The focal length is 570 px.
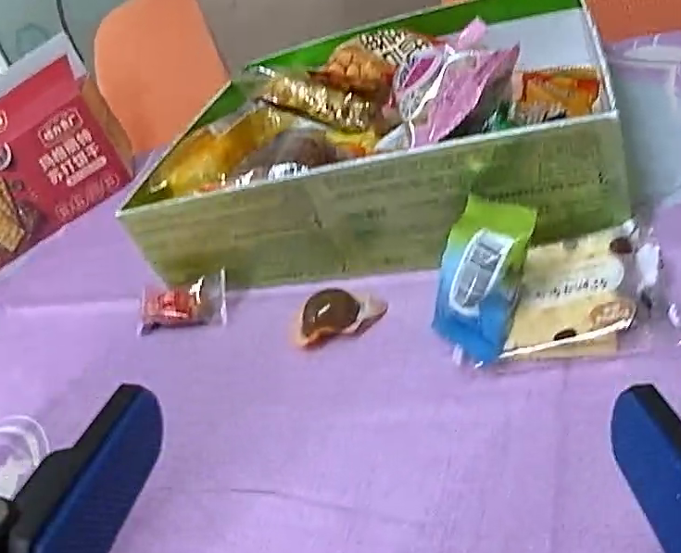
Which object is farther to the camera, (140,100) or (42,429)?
(140,100)

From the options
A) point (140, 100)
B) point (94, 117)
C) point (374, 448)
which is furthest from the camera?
point (140, 100)

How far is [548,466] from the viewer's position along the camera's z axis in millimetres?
182

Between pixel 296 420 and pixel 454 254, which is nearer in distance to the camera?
pixel 454 254

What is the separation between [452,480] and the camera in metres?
0.194

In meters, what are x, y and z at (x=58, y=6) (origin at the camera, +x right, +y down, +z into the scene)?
(-0.750, -0.680, 1.235)

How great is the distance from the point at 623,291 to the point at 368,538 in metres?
0.134

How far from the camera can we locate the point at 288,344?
28.4cm

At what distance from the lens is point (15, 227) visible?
53.2 centimetres

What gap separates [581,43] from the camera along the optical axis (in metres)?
0.363

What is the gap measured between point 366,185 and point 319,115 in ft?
0.402

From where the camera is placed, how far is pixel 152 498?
0.241 metres

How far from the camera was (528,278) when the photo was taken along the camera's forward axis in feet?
0.764

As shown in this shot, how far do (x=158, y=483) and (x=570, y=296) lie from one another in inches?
7.92

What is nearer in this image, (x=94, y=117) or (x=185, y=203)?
(x=185, y=203)

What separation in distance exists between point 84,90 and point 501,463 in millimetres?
527

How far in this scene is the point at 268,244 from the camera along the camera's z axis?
0.982 ft

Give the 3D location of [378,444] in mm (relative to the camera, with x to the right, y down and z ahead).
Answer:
(14, 67, 220)

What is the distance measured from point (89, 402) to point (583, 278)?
0.277 m

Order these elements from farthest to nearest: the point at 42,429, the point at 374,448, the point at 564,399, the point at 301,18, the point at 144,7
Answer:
the point at 144,7 → the point at 301,18 → the point at 42,429 → the point at 374,448 → the point at 564,399

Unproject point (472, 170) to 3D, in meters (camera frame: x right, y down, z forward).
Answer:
(0.056, -0.044, 0.233)

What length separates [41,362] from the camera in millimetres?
369

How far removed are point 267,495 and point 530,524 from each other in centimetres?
10.6
